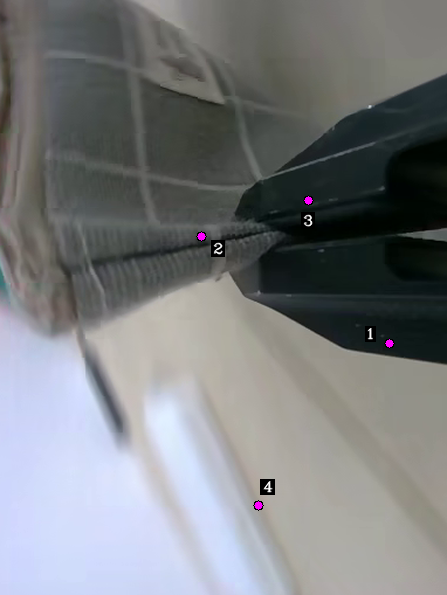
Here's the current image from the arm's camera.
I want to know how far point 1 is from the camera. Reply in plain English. Estimated at 6.1 cm.
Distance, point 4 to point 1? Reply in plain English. Looks like 32.9 cm.
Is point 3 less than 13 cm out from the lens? Yes.
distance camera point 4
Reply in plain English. It's 35.3 cm away.
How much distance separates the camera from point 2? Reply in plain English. I'd say 7.0 cm.
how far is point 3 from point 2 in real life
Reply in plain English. roughly 1.7 cm
